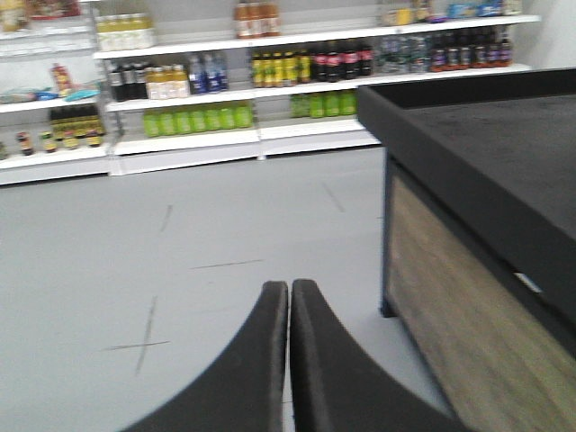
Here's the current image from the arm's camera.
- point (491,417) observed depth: 0.87 meters
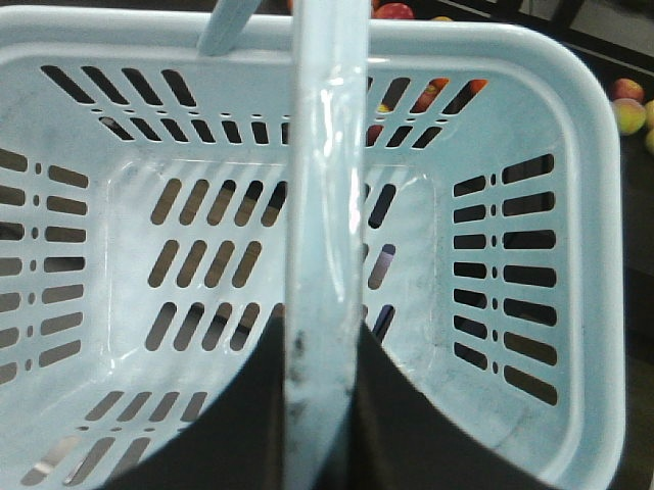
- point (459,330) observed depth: 0.30 meters
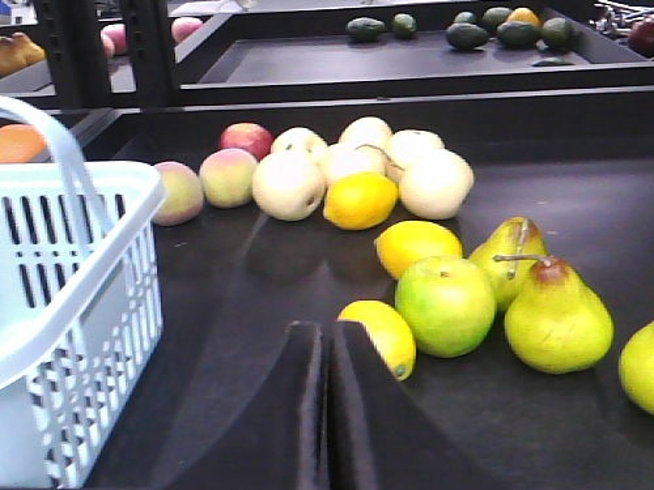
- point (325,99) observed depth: 1.05 meters
